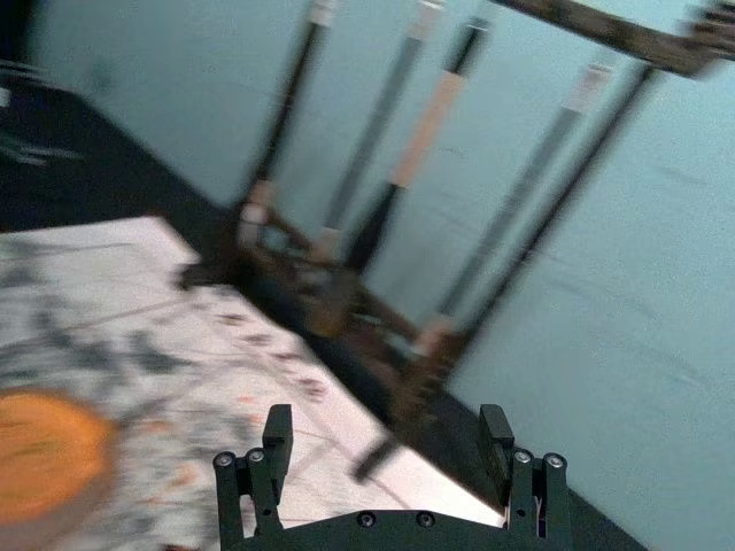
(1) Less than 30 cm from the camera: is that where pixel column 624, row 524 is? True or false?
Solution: False
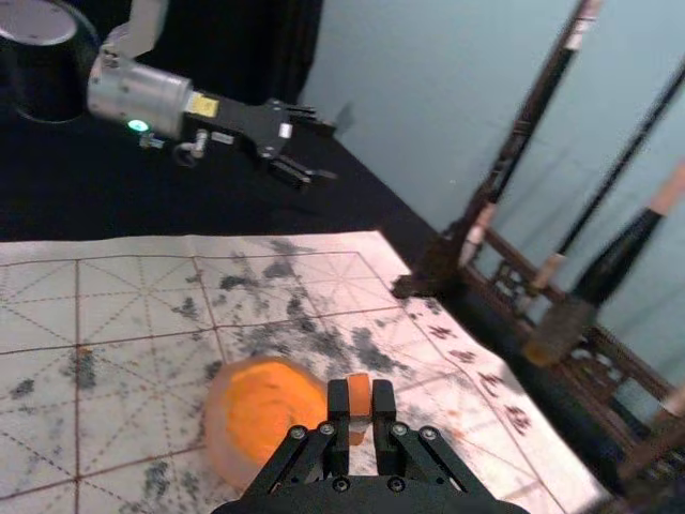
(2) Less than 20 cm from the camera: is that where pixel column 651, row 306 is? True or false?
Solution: False
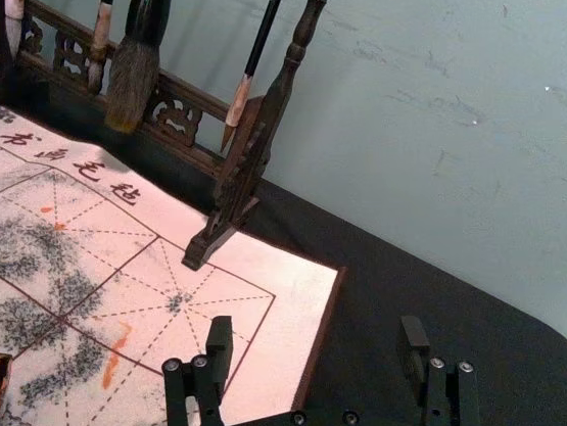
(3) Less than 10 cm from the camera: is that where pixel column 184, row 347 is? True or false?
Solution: False
